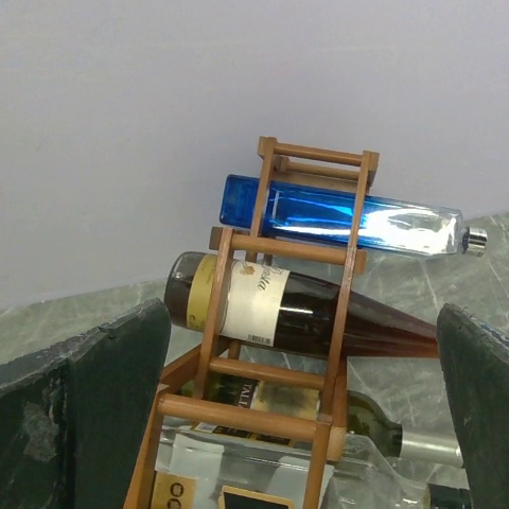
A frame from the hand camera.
fingertips → the dark wine bottle seen at 279,301 (centimeters):
25.6
distance camera to the green bottle seen at 238,391 (centimeters):
40.5
the wine rack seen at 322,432 separation from fingertips (centimeters):
14.0
the green bottle seen at 238,391 sideways correction (centimeters; positive means right):
-6.8
lateral correction for the blue bottle seen at 406,228:
right
gripper approach offset of the blue bottle seen at 406,228 (centimeters):
27.7
